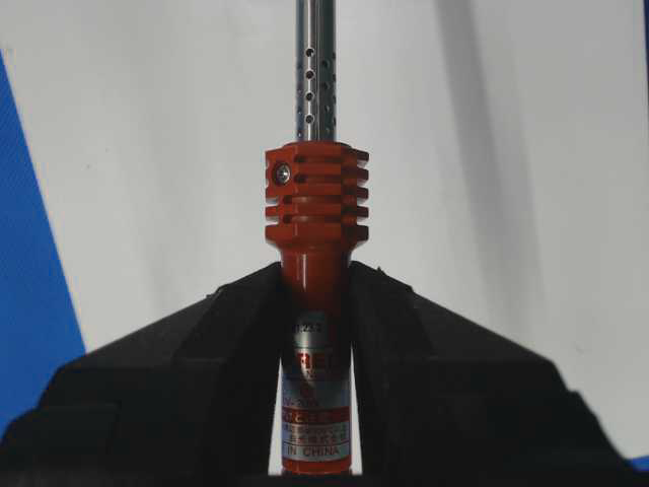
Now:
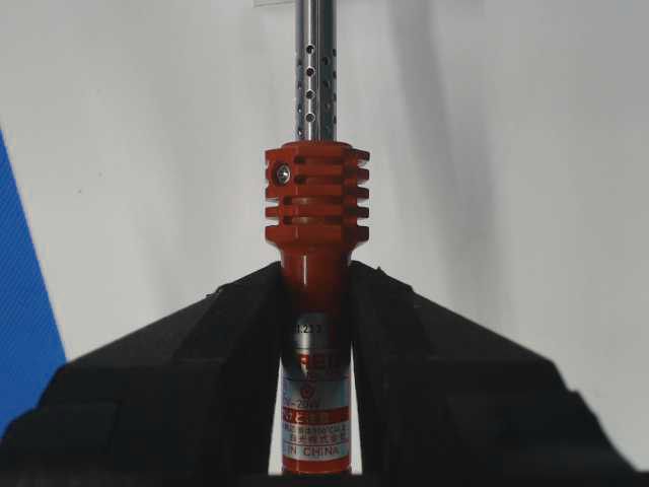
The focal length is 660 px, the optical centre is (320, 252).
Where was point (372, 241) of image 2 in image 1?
hidden
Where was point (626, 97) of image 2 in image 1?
[578, 63]
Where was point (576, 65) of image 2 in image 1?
[529, 36]
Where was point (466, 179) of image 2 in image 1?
[437, 144]
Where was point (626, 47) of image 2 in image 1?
[573, 17]
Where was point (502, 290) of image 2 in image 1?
[478, 249]
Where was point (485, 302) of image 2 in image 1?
[463, 262]
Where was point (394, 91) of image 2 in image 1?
[366, 66]
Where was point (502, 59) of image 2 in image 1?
[461, 33]
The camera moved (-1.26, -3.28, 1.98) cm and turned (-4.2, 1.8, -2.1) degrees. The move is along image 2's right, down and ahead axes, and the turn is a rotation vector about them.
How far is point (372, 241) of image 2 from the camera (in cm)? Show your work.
In image 1: hidden, so can't triangulate
Depth ≈ 23.7 cm
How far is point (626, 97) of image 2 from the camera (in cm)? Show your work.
In image 1: (578, 63)
Lens distortion: small
With the camera's turn undone = (578, 63) rotated by (4.2, -1.8, 2.1) degrees = (568, 22)
Disparity in y = 22 - 97 = -75 px
Pixels from centre = 22 - 252 = -230 px
Depth = (focal length * move down - pixels from centre * move ahead) / disparity = (660 * (-3.28) - (-230) * 1.98) / (-75) = (-2164.8 - (-455.4)) / (-75) = -1709.4 / (-75) = 22.8 cm
